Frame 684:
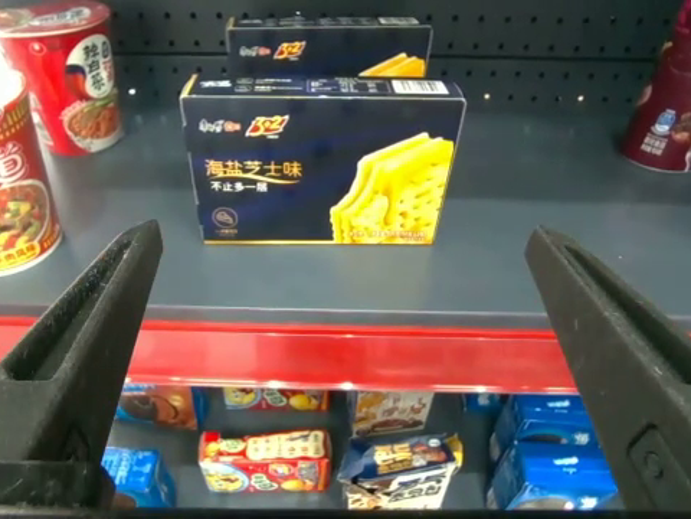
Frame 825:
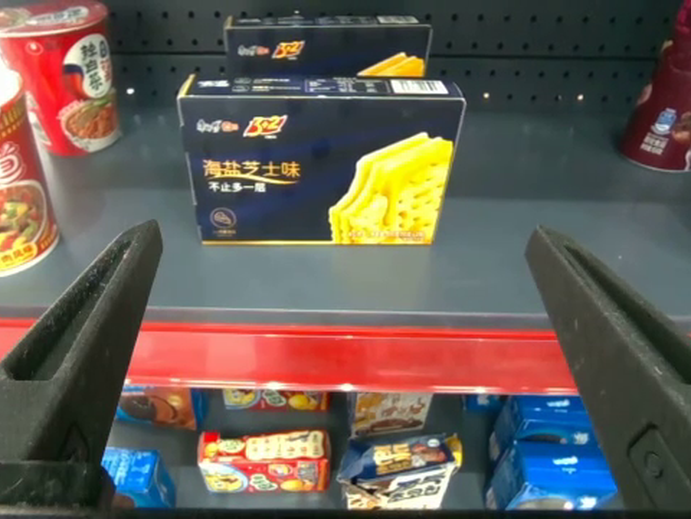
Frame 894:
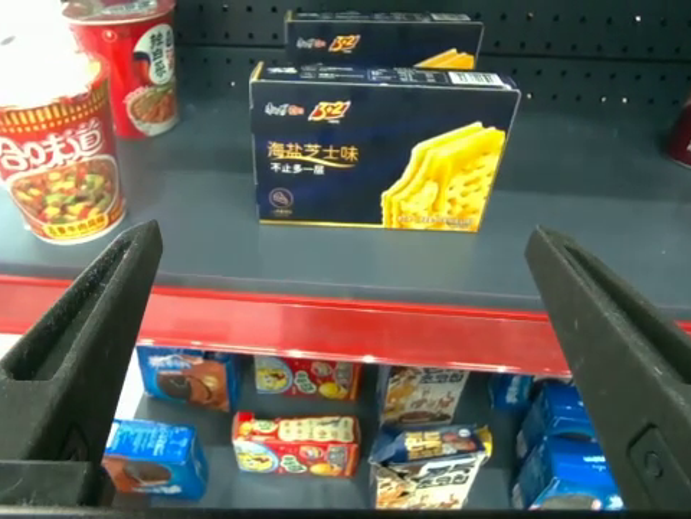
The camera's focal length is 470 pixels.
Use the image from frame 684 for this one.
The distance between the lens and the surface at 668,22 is 49.8 cm.
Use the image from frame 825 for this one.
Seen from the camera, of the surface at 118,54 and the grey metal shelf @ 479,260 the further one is the surface at 118,54.
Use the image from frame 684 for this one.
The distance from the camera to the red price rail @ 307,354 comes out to 27.6 cm.
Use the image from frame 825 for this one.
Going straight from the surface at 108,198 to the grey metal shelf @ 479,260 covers 27.7 cm.
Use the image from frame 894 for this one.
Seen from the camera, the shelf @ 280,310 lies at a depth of 28.9 cm.
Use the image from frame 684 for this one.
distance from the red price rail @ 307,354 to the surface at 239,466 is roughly 34.1 cm
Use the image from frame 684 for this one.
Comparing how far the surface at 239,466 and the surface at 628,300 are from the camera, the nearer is the surface at 628,300.
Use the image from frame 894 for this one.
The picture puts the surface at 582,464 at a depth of 52.7 cm.
